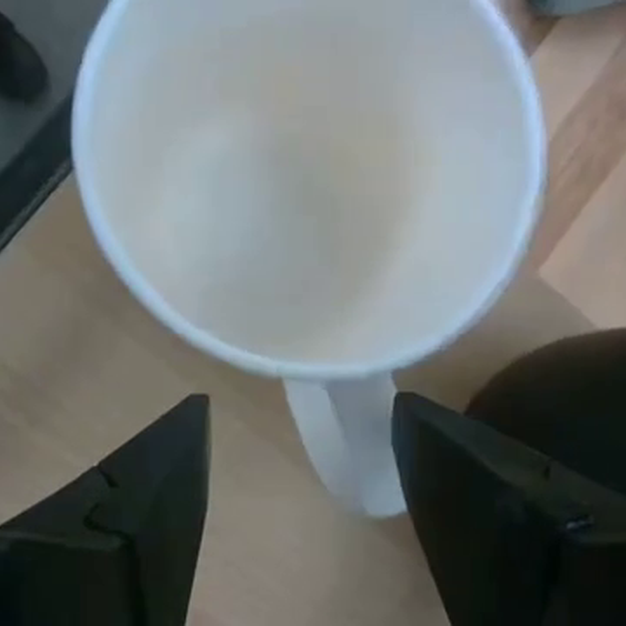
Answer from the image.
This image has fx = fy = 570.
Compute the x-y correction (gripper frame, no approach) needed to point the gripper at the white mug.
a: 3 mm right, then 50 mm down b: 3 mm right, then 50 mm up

b: 3 mm right, then 50 mm up

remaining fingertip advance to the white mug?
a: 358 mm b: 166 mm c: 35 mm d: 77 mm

c: 35 mm

